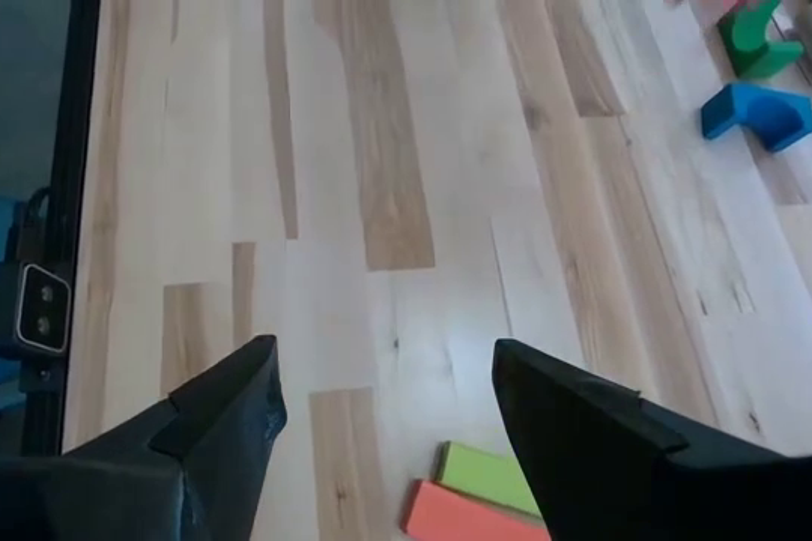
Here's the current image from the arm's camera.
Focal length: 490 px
Operator: how far do my fingers have to go to hit the long red block seen at (447, 517), each way
Answer in inches. Positive means right and down and forward.
Robot: +1.7, +6.3, +4.0
Operator: side-to-side offset of the small blue block seen at (775, 111) from fingertips
Answer in inches. Positive means right.
Robot: +12.2
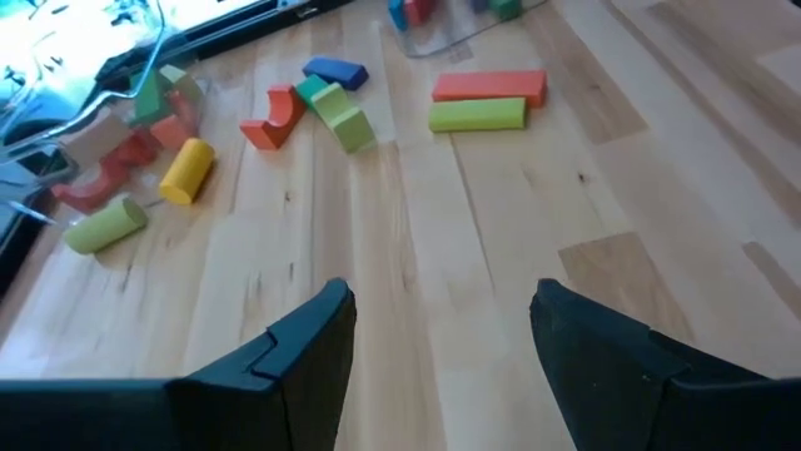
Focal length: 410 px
Operator: how far do my fingers have to go to hit the blue block seen at (338, 70), each way
Answer in inches. Use signs: + is right and down and forward.
Robot: -3.1, -2.6, +13.4
Operator: side-to-side offset of the green block seen at (313, 85) from fingertips
Answer in inches. Use signs: + is right.
Robot: -4.0
